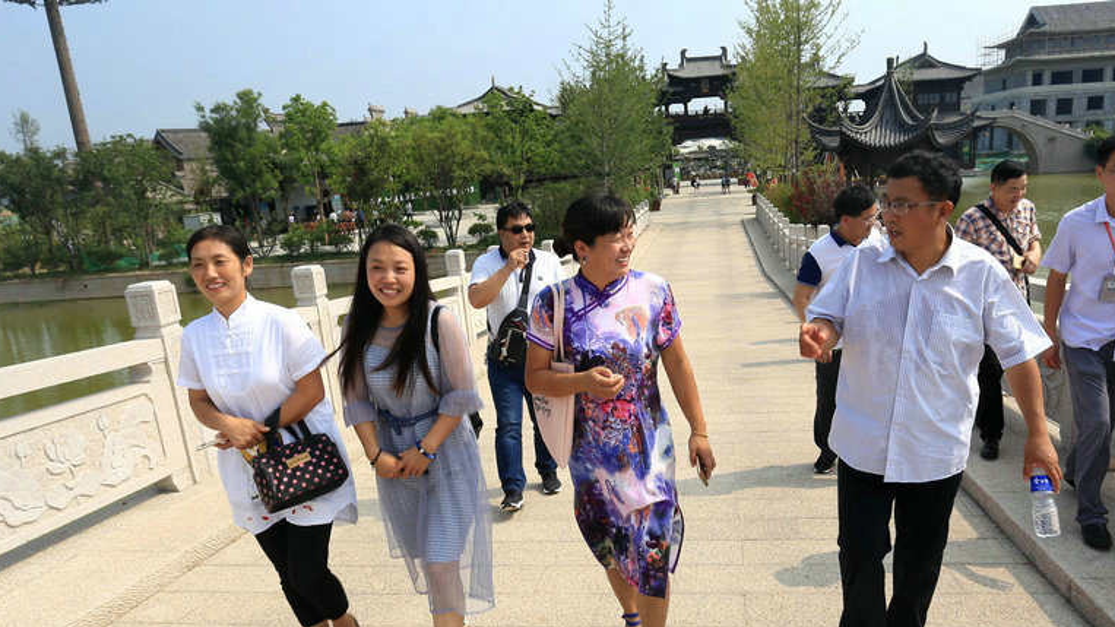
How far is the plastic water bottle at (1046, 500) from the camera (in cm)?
252.9
